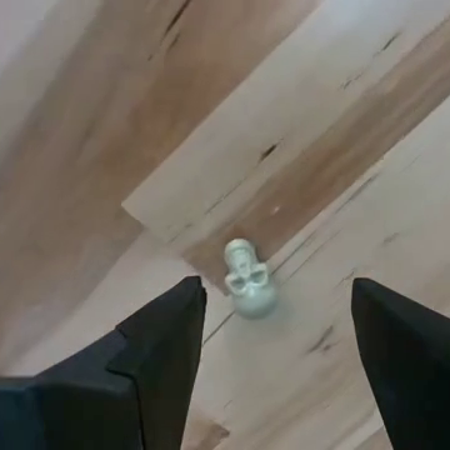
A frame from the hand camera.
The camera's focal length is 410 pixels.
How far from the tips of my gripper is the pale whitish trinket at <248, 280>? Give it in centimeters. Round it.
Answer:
It measures 2 centimeters.
